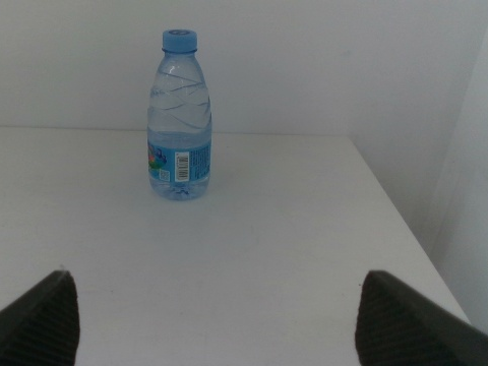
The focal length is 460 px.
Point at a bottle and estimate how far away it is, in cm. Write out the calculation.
Location: (179, 126)
Edge pixels: (179, 29), (179, 199)
Span in pixels = 199 − 29 = 170 px
Real span ≈ 16.6 cm
Distance = focal length × real span / span in pixels = 460 × 16.6 / 170 = 44.9 cm
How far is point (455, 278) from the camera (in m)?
0.622
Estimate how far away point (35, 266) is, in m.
0.381
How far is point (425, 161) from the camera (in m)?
0.658
